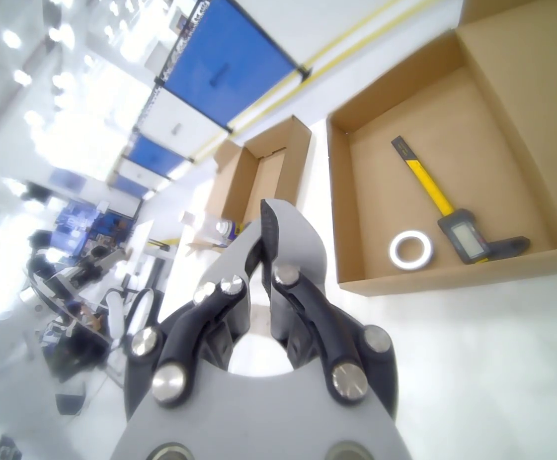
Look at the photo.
Need depth of the surface at [487, 103] from the camera. Use cm.
Answer:
30.2cm.
I need to know: is the surface at [149, 107] nearer the camera than the caliper near [431, 187] is?
Answer:
No.
Compute the depth of the surface at [203, 1] in camera coordinates. Use cm.
Answer:
191.8cm.
